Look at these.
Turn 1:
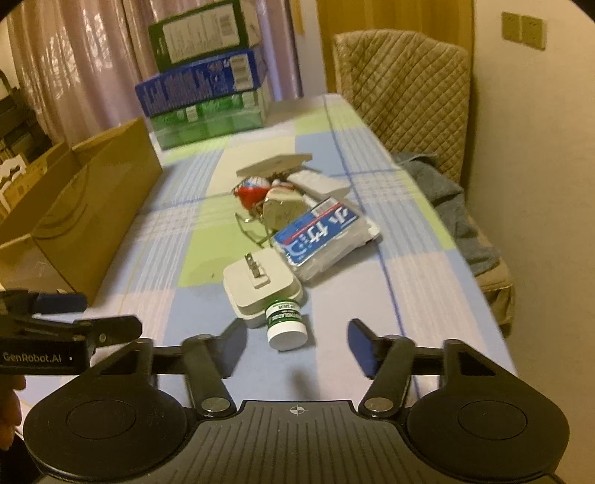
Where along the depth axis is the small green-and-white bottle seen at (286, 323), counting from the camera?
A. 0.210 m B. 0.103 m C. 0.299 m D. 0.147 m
A.
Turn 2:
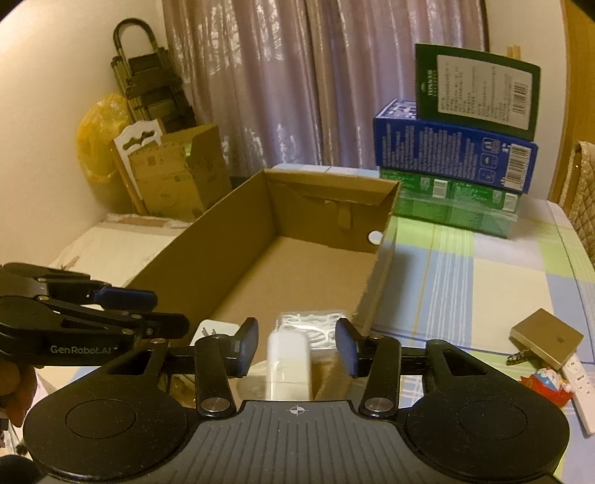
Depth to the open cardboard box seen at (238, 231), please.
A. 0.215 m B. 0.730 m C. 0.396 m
C.
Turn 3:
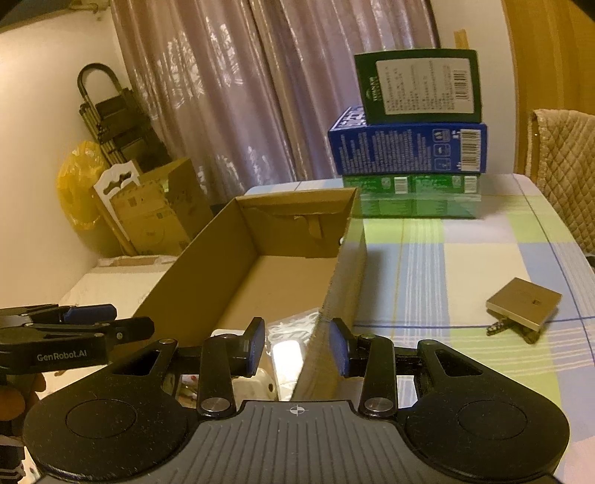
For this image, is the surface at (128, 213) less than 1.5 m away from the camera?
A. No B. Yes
B.
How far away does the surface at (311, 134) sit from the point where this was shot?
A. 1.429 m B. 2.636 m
A.
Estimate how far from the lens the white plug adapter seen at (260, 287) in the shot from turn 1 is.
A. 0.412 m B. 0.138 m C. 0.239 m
C.
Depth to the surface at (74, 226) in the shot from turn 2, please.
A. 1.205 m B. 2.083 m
A.
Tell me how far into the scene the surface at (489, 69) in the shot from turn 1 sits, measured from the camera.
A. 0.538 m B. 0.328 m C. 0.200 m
A.
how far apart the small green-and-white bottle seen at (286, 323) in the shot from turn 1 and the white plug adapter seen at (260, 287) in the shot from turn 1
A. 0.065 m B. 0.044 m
B.
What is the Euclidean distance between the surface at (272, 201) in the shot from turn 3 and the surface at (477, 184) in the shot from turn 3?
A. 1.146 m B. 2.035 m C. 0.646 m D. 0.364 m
D.
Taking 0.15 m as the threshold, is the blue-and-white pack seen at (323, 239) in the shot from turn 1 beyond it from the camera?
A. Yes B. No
A.
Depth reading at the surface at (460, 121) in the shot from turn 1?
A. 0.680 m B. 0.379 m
A.
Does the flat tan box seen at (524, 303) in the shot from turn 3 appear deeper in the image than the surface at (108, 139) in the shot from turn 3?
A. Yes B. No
B.
